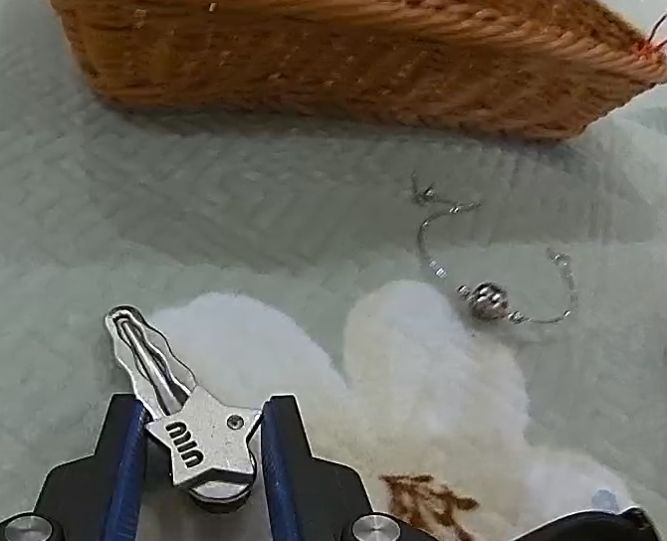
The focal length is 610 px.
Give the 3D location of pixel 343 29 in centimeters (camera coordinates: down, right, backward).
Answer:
(-7.6, 0.5, -18.6)

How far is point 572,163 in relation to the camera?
11.23 inches

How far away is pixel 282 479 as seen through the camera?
0.308 ft

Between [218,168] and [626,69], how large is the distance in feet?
0.576

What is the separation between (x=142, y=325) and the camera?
0.141 m

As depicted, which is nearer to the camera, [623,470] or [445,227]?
[623,470]

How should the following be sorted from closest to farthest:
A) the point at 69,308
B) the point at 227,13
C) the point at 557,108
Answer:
1. the point at 69,308
2. the point at 227,13
3. the point at 557,108

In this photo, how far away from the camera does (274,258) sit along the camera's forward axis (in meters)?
0.178

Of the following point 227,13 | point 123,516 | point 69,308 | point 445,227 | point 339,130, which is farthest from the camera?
point 339,130

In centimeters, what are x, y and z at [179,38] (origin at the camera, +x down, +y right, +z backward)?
(-7.1, -4.5, -17.3)

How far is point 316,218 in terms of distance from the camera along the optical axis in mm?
195

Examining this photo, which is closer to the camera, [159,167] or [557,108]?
[159,167]

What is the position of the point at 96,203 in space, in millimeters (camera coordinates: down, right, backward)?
(-20, -70, -171)

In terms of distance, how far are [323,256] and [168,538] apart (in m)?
0.097

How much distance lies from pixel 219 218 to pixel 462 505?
107 millimetres

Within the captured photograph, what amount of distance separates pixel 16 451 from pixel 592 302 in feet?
0.624

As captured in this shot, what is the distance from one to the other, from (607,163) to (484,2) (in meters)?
0.134

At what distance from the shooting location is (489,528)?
0.137 m

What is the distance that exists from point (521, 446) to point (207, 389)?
3.37 inches

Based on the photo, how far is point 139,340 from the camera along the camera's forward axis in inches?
5.40

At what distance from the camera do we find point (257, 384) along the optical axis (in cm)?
14.6

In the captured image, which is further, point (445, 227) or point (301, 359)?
point (445, 227)

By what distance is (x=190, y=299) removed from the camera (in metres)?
0.157
